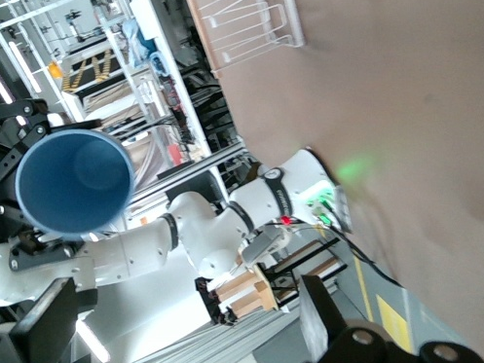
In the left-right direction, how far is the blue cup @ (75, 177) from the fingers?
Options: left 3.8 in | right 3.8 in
left 3.8 in
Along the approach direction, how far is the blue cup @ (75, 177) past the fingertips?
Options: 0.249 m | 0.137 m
0.137 m
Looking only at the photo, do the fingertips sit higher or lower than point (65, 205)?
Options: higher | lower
lower
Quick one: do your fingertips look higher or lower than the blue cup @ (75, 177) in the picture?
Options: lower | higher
lower
